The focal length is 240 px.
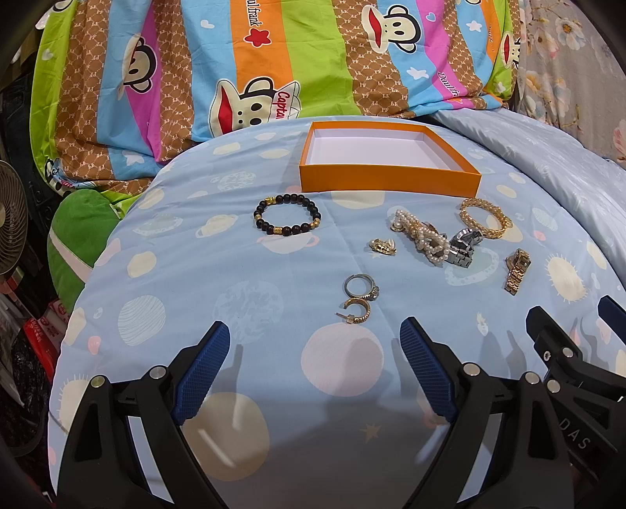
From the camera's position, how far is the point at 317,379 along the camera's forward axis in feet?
0.398

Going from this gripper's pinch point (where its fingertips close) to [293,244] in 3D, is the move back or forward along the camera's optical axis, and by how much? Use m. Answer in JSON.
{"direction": "forward", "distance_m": 0.069}

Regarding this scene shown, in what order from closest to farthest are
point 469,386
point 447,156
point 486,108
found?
point 469,386 < point 447,156 < point 486,108

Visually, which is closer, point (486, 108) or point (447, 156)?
point (447, 156)

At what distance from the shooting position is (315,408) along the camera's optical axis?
110 millimetres

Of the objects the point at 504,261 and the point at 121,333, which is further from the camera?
the point at 504,261

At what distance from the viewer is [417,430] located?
0.307ft

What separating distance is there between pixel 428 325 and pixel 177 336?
0.556ft

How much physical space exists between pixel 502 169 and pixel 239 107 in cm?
54.5

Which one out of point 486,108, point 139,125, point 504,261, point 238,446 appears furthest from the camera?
point 486,108

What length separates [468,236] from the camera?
6.83 inches

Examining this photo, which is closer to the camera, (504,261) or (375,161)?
(504,261)

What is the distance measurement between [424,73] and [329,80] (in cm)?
29.0

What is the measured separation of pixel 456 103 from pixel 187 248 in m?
0.733

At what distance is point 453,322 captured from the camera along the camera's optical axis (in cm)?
13.7

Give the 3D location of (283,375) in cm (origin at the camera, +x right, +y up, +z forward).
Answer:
(-1.7, -6.8, 12.4)

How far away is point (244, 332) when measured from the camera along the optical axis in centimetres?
14.5

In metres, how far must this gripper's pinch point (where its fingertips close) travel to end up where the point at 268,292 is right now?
0.049

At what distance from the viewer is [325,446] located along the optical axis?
94 mm

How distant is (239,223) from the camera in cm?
22.7

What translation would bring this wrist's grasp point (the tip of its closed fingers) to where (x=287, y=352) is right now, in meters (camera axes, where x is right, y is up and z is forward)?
(-0.015, -0.023, 0.004)

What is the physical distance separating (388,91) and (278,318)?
23.21 inches

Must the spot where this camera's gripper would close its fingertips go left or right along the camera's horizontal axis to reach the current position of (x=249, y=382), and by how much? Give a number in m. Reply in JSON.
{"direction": "left", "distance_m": 0.036}

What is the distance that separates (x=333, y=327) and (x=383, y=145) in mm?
328

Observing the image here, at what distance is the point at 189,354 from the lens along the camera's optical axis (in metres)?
0.081

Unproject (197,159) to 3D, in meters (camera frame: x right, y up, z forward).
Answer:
(-0.207, 0.171, 0.374)

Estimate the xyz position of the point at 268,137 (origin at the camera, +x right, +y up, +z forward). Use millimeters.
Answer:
(-84, 220, 411)
